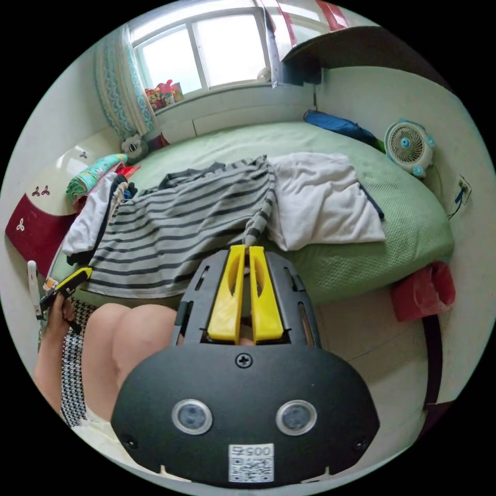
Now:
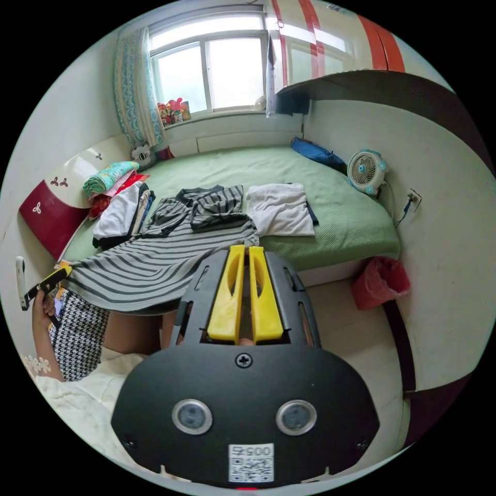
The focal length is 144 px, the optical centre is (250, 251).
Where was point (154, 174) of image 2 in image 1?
[145, 164]
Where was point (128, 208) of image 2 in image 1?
[96, 211]
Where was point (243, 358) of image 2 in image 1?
on the gripper
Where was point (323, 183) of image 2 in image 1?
[363, 157]
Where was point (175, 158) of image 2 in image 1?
[170, 145]
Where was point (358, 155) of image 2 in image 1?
[397, 126]
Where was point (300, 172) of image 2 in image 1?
[329, 143]
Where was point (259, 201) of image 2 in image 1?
[285, 179]
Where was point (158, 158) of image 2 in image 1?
[152, 147]
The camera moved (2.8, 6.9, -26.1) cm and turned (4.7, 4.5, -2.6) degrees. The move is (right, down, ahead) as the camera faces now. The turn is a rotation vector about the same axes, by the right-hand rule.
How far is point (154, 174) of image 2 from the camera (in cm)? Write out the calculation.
Match in image 1: (145, 164)
Lens distortion: too large to triangulate
Depth ≈ 120.8 cm
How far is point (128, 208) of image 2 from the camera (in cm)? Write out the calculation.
Match in image 1: (96, 211)
Lens distortion: too large to triangulate
Depth ≈ 56.7 cm
